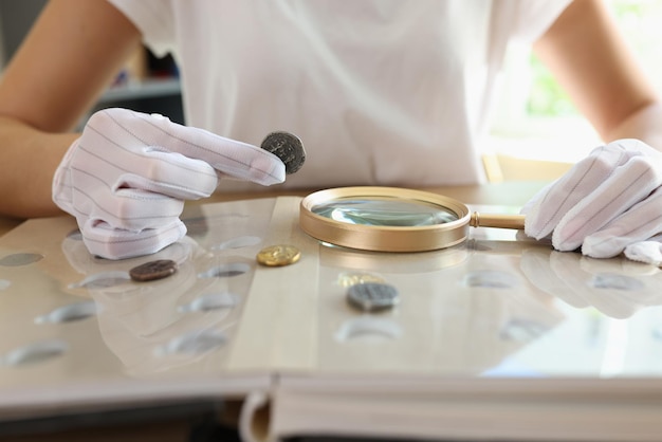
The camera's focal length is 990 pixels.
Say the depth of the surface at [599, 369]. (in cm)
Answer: Approximately 38.2 centimeters.
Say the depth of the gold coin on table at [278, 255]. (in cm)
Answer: Approximately 47.6 centimeters.
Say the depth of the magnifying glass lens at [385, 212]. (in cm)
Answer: Approximately 52.8 centimeters.
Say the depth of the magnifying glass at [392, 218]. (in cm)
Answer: Approximately 51.6 centimeters.
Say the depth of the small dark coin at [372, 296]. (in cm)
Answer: Approximately 43.0 centimeters.
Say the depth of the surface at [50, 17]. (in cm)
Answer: Approximately 66.2 centimeters.
